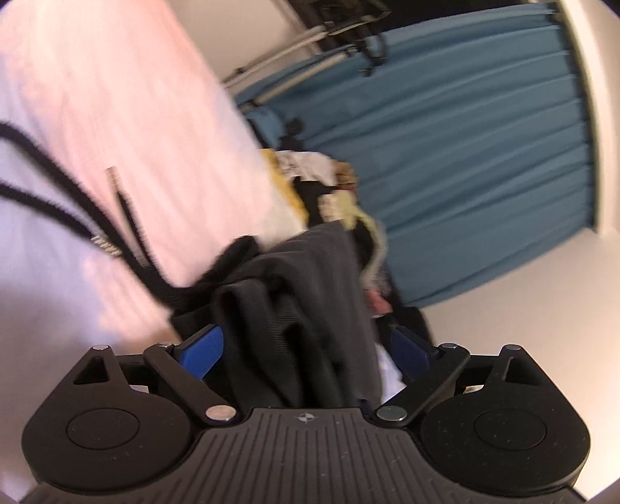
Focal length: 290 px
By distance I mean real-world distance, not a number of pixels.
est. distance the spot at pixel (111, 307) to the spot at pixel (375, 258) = 4 feet
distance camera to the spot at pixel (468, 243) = 5 feet
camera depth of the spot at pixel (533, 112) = 4 feet
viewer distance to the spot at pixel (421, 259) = 6 feet
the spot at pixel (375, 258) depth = 4 feet
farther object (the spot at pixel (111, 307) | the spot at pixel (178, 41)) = The spot at pixel (178, 41)
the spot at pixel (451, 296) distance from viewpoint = 6 feet
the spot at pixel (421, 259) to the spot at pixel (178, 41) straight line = 6 feet
